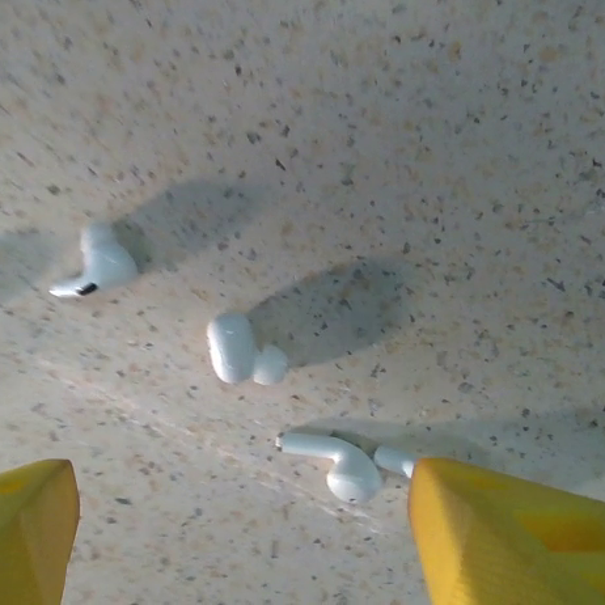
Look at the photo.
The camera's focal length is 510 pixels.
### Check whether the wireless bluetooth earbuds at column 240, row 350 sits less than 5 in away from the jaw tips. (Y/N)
Y

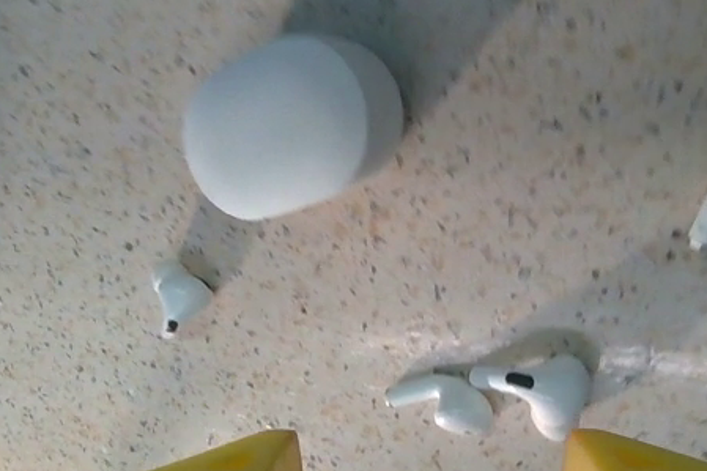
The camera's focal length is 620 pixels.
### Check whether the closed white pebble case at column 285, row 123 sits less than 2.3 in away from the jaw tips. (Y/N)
N

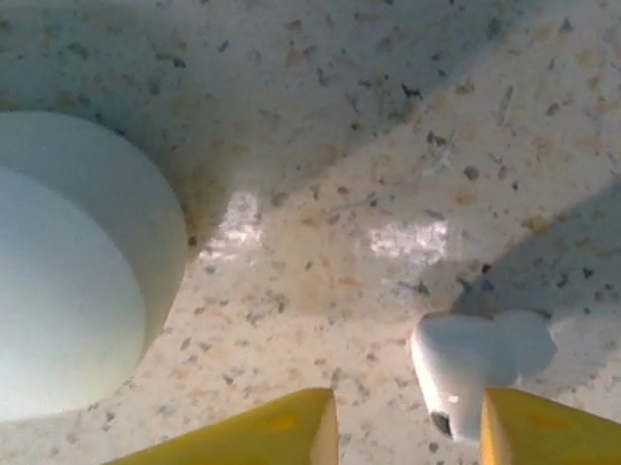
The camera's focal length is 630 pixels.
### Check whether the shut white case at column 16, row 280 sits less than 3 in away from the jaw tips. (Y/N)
Y

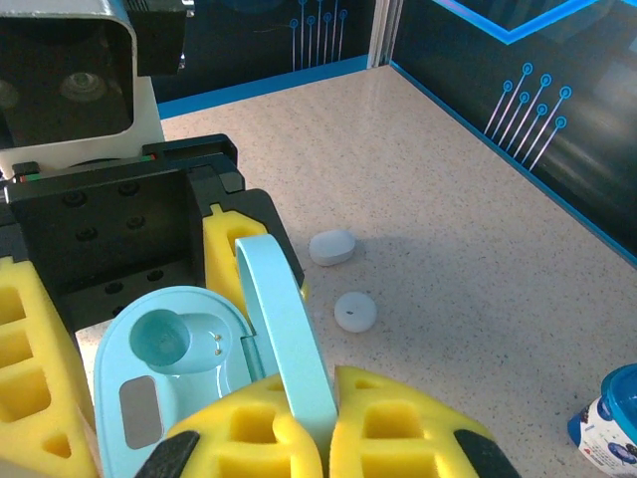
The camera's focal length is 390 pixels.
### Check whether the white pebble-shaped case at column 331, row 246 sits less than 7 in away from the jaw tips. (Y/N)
N

